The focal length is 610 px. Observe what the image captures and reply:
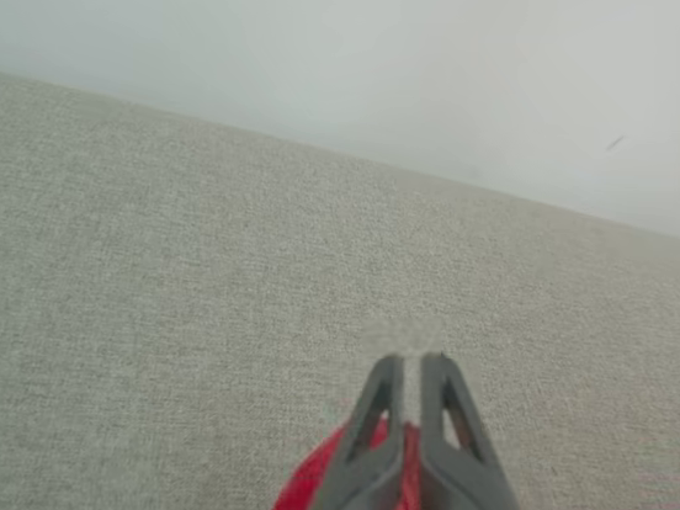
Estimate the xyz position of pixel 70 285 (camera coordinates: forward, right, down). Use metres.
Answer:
(0.212, -0.091, 0.011)

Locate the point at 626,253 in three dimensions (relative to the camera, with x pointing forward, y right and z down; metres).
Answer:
(0.359, 0.177, -0.002)

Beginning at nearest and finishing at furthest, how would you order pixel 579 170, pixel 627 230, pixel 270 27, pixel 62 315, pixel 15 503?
pixel 15 503 < pixel 62 315 < pixel 627 230 < pixel 270 27 < pixel 579 170

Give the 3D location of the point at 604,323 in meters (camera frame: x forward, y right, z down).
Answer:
(0.281, 0.129, 0.033)

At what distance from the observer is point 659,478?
0.698 feet

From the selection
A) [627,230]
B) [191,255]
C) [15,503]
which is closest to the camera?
[15,503]

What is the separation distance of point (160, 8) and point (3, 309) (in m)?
0.307

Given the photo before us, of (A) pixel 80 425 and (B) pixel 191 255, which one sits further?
(B) pixel 191 255

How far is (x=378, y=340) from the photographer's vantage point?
0.748 feet

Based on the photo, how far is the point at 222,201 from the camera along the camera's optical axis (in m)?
0.274

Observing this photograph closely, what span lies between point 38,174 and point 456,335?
180 mm

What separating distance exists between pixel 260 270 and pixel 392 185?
0.400 ft

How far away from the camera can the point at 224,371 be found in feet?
0.655

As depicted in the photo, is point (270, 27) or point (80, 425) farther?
point (270, 27)

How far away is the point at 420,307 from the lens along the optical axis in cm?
25.0

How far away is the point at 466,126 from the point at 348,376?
355 mm

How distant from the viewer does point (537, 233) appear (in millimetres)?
344

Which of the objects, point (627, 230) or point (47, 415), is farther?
point (627, 230)

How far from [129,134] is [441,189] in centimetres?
17.2

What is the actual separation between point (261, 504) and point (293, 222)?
0.137 meters

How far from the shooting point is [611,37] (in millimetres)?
473

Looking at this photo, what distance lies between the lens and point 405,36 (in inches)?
18.22

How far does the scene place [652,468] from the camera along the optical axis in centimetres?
21.5
